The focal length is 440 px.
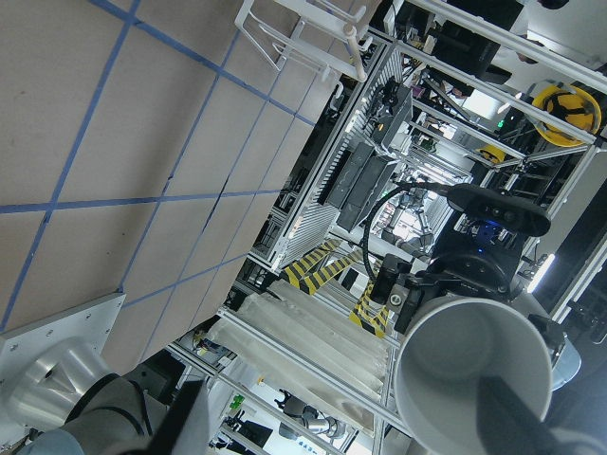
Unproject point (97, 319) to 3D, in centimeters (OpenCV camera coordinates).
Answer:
(-35.8, 15.5, 75.3)

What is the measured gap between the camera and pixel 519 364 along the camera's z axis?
268 mm

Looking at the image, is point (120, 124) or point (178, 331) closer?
point (120, 124)

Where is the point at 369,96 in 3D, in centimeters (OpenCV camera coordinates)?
(27.6, -58.1, 191.9)

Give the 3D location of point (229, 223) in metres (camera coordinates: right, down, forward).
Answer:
(-0.201, -0.016, 1.159)

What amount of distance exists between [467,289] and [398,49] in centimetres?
175.4

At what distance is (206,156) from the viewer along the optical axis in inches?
32.84

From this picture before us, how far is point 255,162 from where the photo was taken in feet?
3.574

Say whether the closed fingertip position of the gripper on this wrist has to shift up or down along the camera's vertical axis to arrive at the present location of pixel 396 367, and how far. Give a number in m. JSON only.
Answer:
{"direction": "down", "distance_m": 0.025}

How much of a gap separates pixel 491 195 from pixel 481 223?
2.5 cm

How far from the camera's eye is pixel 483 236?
1.225 ft

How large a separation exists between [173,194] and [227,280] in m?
0.667

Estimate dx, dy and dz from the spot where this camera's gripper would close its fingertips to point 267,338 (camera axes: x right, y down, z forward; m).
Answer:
(-0.154, 0.348, 1.465)

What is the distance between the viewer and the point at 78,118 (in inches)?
19.57

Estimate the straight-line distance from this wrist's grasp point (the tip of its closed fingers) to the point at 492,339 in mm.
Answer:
180

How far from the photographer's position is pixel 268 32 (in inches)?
29.56

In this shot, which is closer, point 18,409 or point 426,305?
point 426,305

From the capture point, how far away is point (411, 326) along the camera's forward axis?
0.260 meters

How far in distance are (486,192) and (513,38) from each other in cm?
110.7

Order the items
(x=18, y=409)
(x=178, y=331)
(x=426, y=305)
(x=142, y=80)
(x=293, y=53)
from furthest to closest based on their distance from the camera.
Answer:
(x=178, y=331) → (x=293, y=53) → (x=18, y=409) → (x=142, y=80) → (x=426, y=305)

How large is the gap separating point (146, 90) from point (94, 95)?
0.294 feet

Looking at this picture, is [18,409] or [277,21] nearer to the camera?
[18,409]

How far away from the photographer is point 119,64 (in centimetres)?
51.0

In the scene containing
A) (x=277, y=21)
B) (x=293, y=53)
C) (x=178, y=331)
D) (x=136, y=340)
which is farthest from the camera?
(x=178, y=331)

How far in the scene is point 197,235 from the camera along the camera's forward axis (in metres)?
1.004

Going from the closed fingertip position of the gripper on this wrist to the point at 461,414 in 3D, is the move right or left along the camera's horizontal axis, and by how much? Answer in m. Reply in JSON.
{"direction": "right", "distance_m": 0.089}

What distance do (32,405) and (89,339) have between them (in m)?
0.140
